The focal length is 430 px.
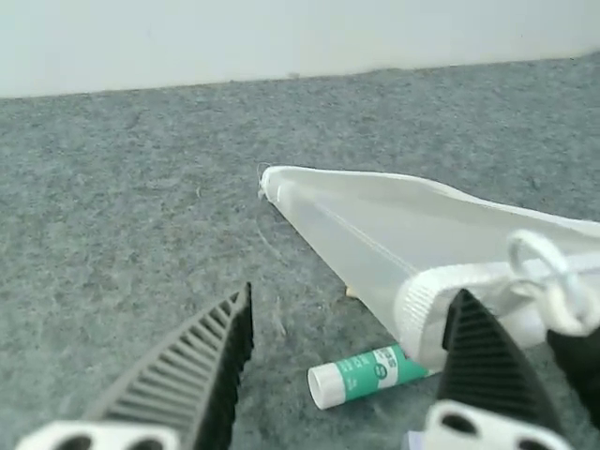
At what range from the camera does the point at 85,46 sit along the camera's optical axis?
0.334 meters

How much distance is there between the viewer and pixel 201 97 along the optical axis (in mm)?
310

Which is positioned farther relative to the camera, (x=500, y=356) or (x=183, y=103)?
(x=183, y=103)

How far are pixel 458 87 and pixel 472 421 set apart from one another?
343 millimetres

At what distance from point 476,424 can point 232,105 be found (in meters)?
0.279

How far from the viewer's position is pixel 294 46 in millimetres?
372

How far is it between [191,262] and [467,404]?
0.173 m

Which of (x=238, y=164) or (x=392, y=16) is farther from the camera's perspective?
(x=392, y=16)

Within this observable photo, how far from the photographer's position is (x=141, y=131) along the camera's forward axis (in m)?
0.284

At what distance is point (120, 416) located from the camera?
8.1 cm

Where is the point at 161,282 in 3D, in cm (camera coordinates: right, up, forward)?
(-6.6, -3.1, 21.4)

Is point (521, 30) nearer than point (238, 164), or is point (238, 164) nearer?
point (238, 164)

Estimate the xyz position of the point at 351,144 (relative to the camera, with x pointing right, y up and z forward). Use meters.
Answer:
(0.041, 0.053, 0.293)

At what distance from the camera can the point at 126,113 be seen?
11.66 inches

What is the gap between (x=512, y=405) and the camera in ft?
0.218

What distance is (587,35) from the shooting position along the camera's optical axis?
45.5cm

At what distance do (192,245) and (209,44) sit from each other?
0.205 metres
